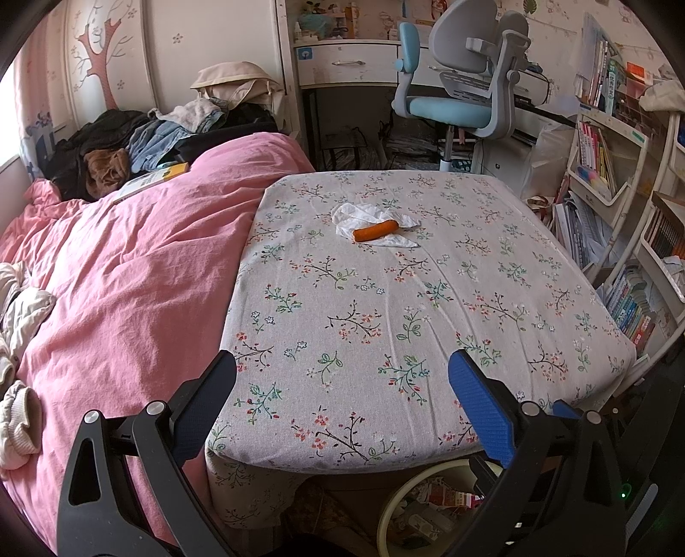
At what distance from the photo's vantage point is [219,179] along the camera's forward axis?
0.44m

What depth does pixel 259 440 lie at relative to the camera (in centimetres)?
17.3

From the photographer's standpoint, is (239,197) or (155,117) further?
(155,117)

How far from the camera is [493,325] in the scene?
0.790ft

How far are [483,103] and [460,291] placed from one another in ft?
2.39

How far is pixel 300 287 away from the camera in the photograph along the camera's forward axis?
0.29 meters

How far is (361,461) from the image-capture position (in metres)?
0.17

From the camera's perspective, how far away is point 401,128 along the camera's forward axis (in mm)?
1306

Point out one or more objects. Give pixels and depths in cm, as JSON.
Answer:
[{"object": "sausage", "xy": [375, 231], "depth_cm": 34.3}]

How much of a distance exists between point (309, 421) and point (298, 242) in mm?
232

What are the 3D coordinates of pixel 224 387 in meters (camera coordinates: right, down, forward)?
(-0.046, 0.043, 0.091)

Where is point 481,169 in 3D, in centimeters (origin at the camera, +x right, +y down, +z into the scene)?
(68.7, -53.7, 107.9)

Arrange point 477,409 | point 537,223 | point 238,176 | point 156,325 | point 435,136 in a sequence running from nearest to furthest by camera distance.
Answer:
1. point 477,409
2. point 156,325
3. point 537,223
4. point 238,176
5. point 435,136

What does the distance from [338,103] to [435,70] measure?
0.68 metres

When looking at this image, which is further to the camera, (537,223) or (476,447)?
(537,223)

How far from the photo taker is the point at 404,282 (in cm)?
29.2

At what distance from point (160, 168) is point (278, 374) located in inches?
29.68

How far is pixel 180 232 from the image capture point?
0.32m
